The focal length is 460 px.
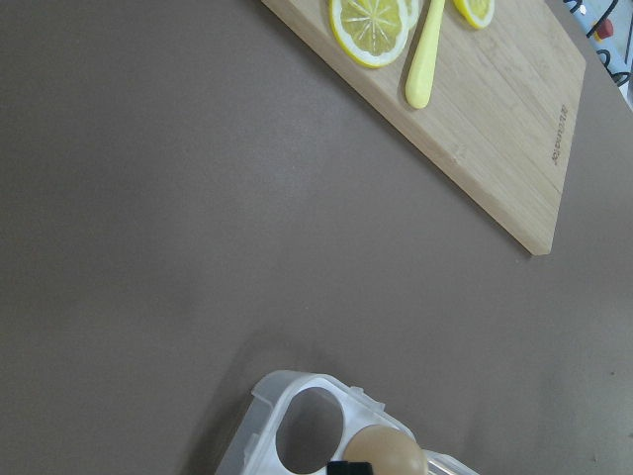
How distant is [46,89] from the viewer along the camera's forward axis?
20.4cm

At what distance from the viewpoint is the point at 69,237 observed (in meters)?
0.203

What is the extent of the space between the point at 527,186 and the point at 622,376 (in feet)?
0.923

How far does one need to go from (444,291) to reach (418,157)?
0.103 metres

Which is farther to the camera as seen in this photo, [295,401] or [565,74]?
[565,74]

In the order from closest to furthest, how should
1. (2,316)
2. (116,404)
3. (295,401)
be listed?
(2,316)
(116,404)
(295,401)

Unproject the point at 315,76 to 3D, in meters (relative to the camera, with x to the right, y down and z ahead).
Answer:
(-0.001, -0.105, 0.294)

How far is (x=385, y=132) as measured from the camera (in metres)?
0.327

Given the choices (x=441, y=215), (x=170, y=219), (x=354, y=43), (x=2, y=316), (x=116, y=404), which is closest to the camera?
(x=2, y=316)

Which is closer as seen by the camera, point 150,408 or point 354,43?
point 150,408

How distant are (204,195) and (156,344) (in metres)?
0.079

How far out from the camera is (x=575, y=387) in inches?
17.74

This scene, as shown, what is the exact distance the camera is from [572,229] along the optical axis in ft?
1.569

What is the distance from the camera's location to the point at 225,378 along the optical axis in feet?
0.783

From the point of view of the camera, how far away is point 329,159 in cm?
29.5

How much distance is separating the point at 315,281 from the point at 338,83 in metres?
0.133

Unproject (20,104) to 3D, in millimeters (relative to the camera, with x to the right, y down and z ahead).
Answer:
(-128, -58, 197)

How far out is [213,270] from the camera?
0.241 meters

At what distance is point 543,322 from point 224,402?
321mm

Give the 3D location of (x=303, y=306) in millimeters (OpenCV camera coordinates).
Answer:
(-8, 39, 272)

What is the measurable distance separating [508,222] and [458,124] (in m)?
0.100

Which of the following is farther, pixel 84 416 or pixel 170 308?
pixel 170 308

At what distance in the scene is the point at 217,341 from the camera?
0.238 metres
